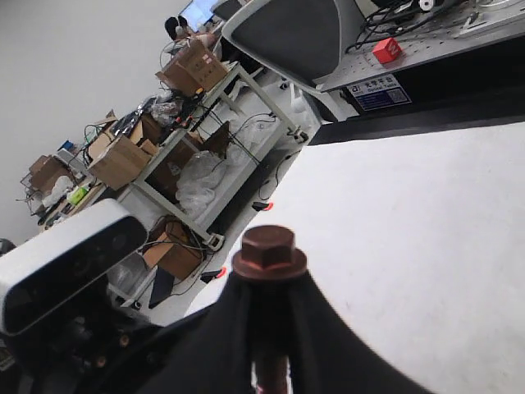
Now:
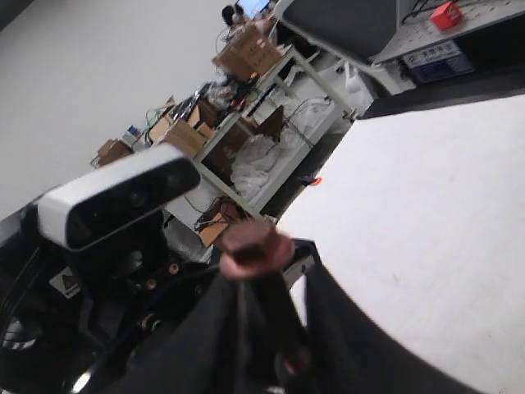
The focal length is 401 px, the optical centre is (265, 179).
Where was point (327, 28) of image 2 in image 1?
[274, 51]
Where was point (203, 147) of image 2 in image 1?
[147, 165]
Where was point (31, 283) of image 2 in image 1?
moved
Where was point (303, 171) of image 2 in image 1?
[250, 188]
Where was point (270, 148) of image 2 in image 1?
[216, 164]
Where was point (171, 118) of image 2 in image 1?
[112, 134]
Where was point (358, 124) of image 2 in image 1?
[307, 149]
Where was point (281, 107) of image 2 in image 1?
[227, 122]
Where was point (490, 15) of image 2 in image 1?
[426, 52]
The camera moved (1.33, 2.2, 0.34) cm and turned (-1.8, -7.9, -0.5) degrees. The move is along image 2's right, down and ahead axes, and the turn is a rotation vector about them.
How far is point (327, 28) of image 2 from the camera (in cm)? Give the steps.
Same point in image 1: (274, 51)
Lens distortion: small
With the camera's turn undone = (274, 51) rotated by (1.8, 7.9, 0.5) degrees = (331, 36)
Disparity in y = 36 - 28 = 8 px, too small to triangulate
Estimated depth ≈ 119.6 cm
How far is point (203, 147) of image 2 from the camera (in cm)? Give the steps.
Same point in image 1: (147, 165)
Lens distortion: small
With the camera's turn undone = (147, 165) rotated by (1.8, 7.9, 0.5) degrees = (205, 152)
Disparity in y = 152 - 147 = 5 px, too small to triangulate
Estimated depth ≈ 220.5 cm
